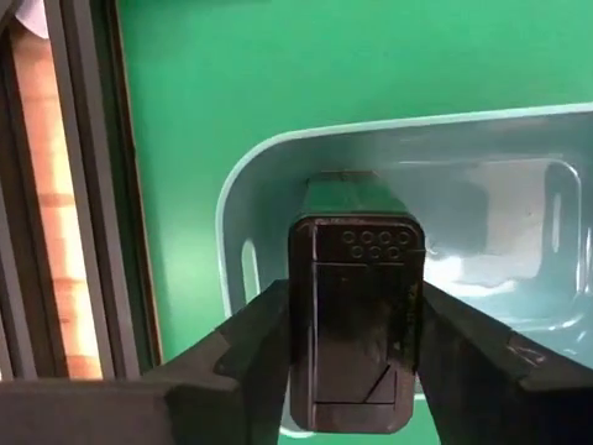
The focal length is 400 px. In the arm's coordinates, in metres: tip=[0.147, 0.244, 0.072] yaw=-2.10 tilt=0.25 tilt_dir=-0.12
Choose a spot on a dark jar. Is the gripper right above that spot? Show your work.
Dark jar: at (356, 314)
Where the gripper would land: (351, 296)
Offset right in the picture ≈ 0.001 m
Offset up in the picture ≈ 0.001 m
Picture right, in the arm's axes = (cos(yaw), sin(yaw)) = (cos(-2.10), sin(-2.10)) = (-0.505, -0.863)
Picture up, in the arm's axes = (-sin(yaw), cos(yaw)) = (0.863, -0.505)
Move = offset right * picture right + offset up * picture up = 0.001 * (-0.505, -0.863) + 0.001 * (0.863, -0.505) = (0.000, -0.001) m
New position = tip + move = (0.147, 0.244) + (0.000, -0.001) = (0.147, 0.243) m
Length of the move = sqrt(0.000^2 + (-0.001)^2) = 0.001 m
Lined up (within 0.02 m)? 0.001 < 0.02, so yes
